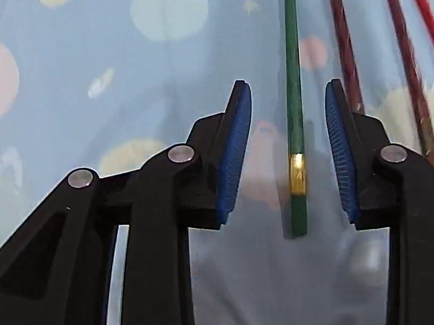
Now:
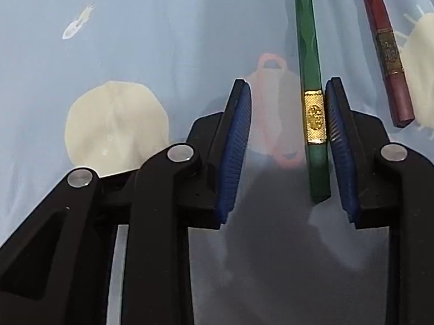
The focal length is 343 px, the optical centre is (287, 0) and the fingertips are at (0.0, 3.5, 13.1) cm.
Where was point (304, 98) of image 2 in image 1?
[290, 160]
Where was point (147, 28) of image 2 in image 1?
[162, 95]
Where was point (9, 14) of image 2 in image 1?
[33, 67]
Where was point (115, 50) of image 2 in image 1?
[136, 112]
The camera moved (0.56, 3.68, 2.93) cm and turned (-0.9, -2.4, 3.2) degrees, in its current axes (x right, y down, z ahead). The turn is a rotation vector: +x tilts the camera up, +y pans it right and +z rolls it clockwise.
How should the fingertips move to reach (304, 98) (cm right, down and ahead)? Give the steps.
Match in image 1: (290, 160)
Lens distortion: too large to triangulate
Depth by eye ≈ 12.1 cm
Right of the camera = (x − centre x) × depth / focal length = (304 − 287) × 12.1 / 343 = 0.6 cm
Down from the camera = (y − centre y) × depth / focal length = (98 − 0) × 12.1 / 343 = 3.5 cm
Offset = (right, down, depth) − fingertips = (0.6, 3.5, 12.1) − (0.0, 3.5, 13.1) = (0.6, 0.0, -1.0) cm
Is that point where the fingertips would close? yes
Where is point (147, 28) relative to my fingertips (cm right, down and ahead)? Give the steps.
Match in image 1: (162, 95)
Lens distortion: too large to triangulate
Depth by eye ≈ 13.7 cm
Right of the camera ≈ -5.9 cm
Down from the camera ≈ 1.2 cm
Offset = (right, down, depth) − fingertips = (-5.9, 1.2, 13.7) − (0.0, 3.5, 13.1) = (-5.9, -2.3, 0.6) cm
Is that point where the fingertips would close? no
